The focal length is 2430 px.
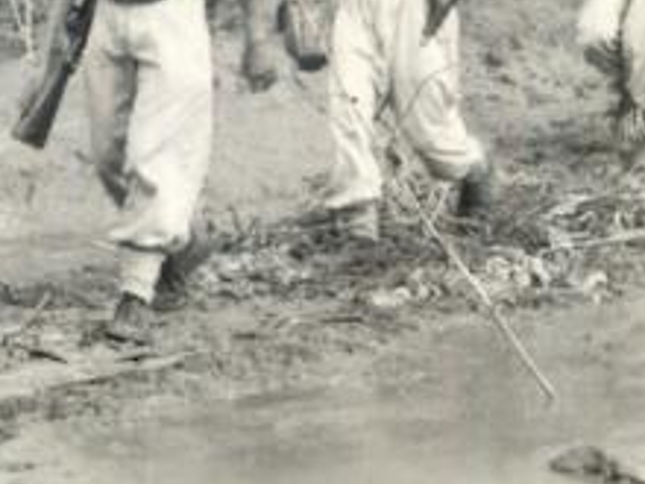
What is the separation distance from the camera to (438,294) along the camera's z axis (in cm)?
791

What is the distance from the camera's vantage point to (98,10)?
24.6ft

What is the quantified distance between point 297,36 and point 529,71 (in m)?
4.15

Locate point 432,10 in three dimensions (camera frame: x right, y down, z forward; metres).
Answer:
(0.39, -0.82, 8.57)

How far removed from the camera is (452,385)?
697cm

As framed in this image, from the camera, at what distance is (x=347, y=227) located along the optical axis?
8537 mm

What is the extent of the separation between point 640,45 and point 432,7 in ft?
4.82

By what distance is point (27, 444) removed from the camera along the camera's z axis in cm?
620

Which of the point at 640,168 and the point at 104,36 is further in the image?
the point at 640,168

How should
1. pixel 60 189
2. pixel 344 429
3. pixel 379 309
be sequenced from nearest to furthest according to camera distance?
pixel 344 429
pixel 379 309
pixel 60 189

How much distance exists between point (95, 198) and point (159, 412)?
3.21m

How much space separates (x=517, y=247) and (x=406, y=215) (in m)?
0.40

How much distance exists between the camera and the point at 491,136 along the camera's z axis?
35.9 feet

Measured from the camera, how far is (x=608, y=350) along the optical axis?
24.4ft

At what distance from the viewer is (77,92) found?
1082 cm

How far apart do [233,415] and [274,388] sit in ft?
1.05

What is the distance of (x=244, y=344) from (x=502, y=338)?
82 centimetres

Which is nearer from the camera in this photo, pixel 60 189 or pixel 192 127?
pixel 192 127

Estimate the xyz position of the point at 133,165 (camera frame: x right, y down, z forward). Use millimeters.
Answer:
(-568, -228, 7282)

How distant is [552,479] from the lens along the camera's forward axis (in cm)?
606

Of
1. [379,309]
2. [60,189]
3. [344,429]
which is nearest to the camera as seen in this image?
[344,429]

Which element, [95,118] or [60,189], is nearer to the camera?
[95,118]

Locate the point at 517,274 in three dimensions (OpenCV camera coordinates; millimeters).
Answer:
(642, 105, 8068)
